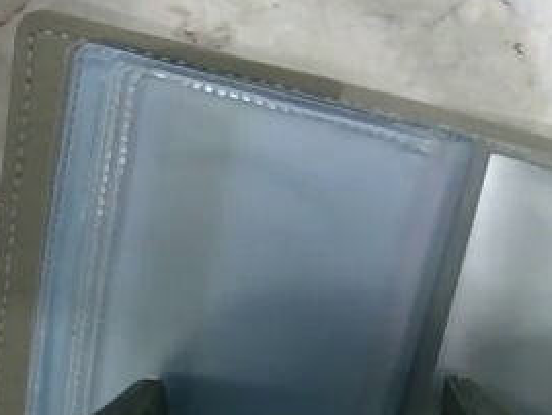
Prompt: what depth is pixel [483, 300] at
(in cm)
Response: 14 centimetres.

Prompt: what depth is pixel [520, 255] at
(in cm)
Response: 14 centimetres.

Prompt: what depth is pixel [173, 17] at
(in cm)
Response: 15 centimetres.

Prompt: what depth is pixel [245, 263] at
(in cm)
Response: 14 centimetres.

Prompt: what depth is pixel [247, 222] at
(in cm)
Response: 14 centimetres.

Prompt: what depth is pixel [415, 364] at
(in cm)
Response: 14 centimetres.

